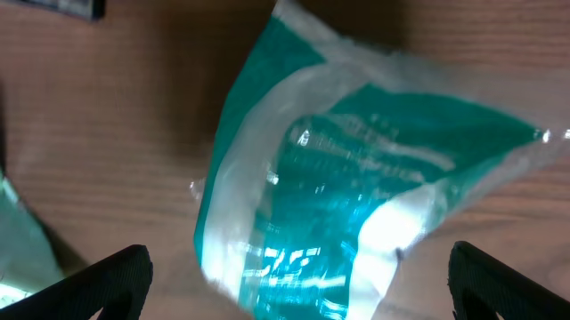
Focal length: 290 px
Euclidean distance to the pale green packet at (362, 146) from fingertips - 4.6 centimeters
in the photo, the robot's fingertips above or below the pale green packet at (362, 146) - below
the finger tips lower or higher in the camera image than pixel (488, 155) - lower
